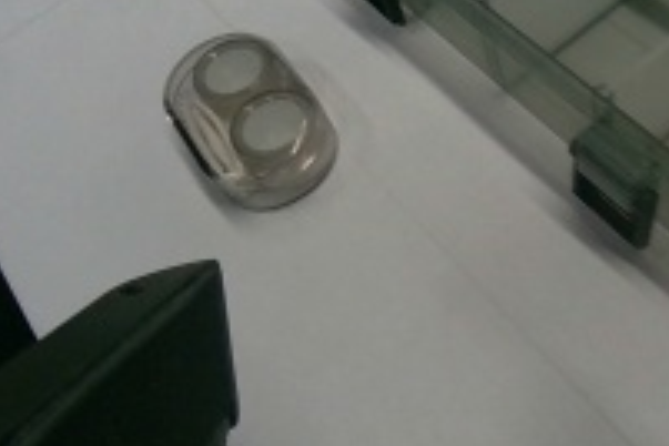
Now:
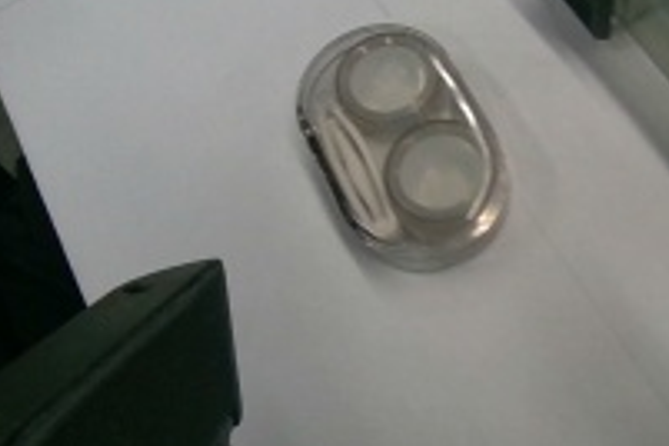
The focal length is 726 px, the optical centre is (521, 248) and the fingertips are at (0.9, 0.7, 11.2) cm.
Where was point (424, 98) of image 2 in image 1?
[259, 78]
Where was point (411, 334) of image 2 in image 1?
[266, 257]
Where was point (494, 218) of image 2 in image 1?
[317, 154]
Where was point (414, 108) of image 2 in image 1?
[252, 86]
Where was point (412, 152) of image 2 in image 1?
[251, 116]
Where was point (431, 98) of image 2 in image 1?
[263, 77]
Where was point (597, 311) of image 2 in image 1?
[406, 213]
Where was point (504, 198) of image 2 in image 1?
[327, 141]
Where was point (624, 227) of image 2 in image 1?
[425, 153]
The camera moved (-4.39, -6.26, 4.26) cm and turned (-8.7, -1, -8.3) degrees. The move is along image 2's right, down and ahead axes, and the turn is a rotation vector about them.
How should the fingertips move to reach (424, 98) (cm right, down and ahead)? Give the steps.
In image 1: (259, 78)
Lens distortion: small
With the camera's turn undone = (259, 78) rotated by (8.7, 1, 8.3) degrees = (296, -80)
Parallax in y = -80 - 98 = -178 px
Pixels from centre = -80 - 248 = -328 px
Depth = (focal length * move down - pixels from centre * move ahead) / parallax = (726 * (-6.26) - (-328) * 4.26) / (-178) = (-4544.76 - (-1397.28)) / (-178) = -3147.48 / (-178) = 17.7 cm
Right of the camera = (x - centre x) * depth / focal length = (424 - 521) * 17.7 / 726 = -2.4 cm
Down from the camera = (y - centre y) * depth / focal length = (98 - 248) * 17.7 / 726 = -3.7 cm
Offset = (right, down, depth) - fingertips = (-2.4, -3.7, 17.7) - (0.9, 0.7, 11.2) = (-3.3, -4.4, 6.5) cm
Is that point where the fingertips would close? no
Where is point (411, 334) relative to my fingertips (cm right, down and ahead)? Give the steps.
In image 1: (266, 257)
Lens distortion: small
With the camera's turn undone = (266, 257) rotated by (8.7, 1, 8.3) degrees = (286, 110)
Parallax in y = 110 - 334 = -224 px
Pixels from centre = 110 - 248 = -138 px
Depth = (focal length * move down - pixels from centre * move ahead) / parallax = (726 * (-6.26) - (-138) * 4.26) / (-224) = (-4544.76 - (-587.88)) / (-224) = -3956.88 / (-224) = 17.7 cm
Right of the camera = (x - centre x) * depth / focal length = (411 - 521) * 17.7 / 726 = -2.7 cm
Down from the camera = (y - centre y) * depth / focal length = (334 - 248) * 17.7 / 726 = 2.1 cm
Offset = (right, down, depth) - fingertips = (-2.7, 2.1, 17.7) - (0.9, 0.7, 11.2) = (-3.6, 1.4, 6.5) cm
Is that point where the fingertips would close? no
